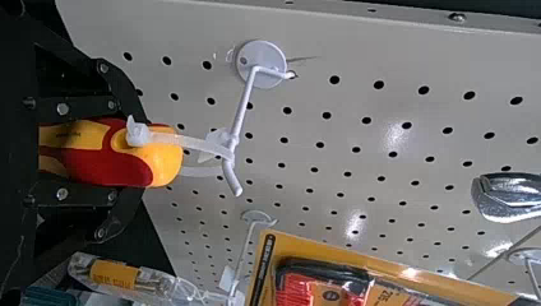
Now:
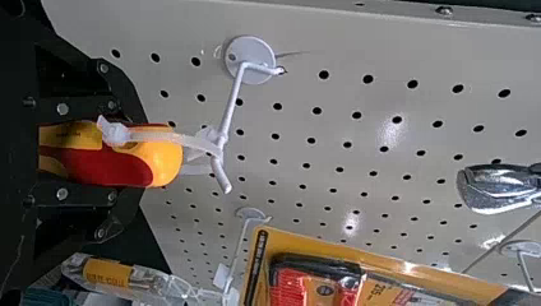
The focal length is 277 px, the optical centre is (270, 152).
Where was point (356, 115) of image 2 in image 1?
[366, 120]
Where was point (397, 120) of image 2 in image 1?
[407, 126]
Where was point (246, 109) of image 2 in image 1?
[256, 112]
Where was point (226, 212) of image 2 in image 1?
[232, 214]
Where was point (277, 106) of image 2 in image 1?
[287, 110]
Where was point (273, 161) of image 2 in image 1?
[281, 164]
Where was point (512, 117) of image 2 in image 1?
[523, 125]
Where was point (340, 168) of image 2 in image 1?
[347, 173]
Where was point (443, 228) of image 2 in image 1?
[450, 235]
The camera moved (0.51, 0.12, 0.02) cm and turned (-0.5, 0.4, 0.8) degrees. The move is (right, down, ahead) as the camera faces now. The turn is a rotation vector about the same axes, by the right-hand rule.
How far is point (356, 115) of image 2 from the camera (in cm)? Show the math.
In image 1: (366, 120)
Lens distortion: small
Without the rotation = (366, 120) rotated by (0.5, -0.4, -0.8) degrees = (363, 116)
Parallax in x = 363 − 356 = 7 px, too small to triangulate
Depth by eye ≈ 20.2 cm
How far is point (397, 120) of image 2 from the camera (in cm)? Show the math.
In image 1: (407, 126)
Lens distortion: small
Without the rotation = (407, 126) rotated by (0.5, -0.4, -0.8) degrees = (404, 122)
Parallax in x = 404 − 397 = 7 px, too small to triangulate
Depth by eye ≈ 19.9 cm
